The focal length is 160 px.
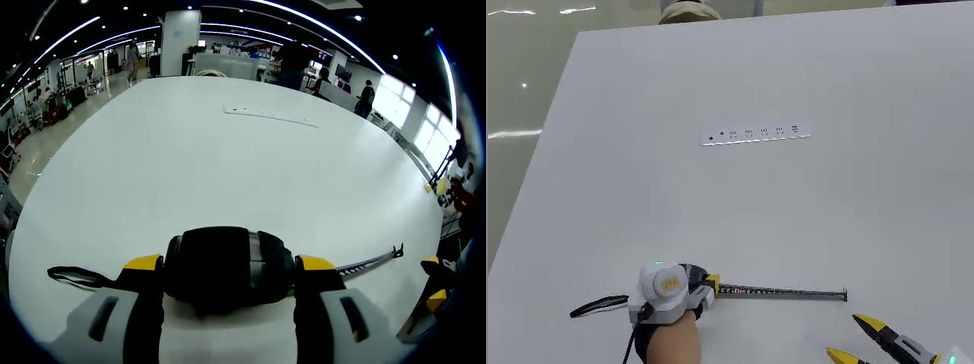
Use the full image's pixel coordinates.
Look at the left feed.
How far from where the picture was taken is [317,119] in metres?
0.504

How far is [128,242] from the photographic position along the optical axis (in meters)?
0.135

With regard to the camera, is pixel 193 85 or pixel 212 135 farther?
pixel 193 85

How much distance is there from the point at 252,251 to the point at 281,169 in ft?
0.662

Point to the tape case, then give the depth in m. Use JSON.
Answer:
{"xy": [228, 262], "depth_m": 0.067}

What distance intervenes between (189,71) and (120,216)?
331.2cm

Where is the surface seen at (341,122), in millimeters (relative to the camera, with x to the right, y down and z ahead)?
(487, -290, 585)

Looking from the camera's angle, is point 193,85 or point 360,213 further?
point 193,85

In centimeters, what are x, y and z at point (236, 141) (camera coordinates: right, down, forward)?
(0.0, -8.1, 29.0)

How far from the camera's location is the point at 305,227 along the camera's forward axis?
183 millimetres

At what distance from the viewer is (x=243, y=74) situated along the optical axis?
91.7 centimetres

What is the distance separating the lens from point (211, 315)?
0.342ft

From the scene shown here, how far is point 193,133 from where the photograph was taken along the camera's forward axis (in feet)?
0.946

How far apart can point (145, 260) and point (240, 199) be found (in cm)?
13.6

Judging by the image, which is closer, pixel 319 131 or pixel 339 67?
pixel 319 131

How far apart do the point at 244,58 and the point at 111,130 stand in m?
1.029

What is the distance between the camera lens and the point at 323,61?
2.256 metres

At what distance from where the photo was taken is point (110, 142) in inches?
9.45
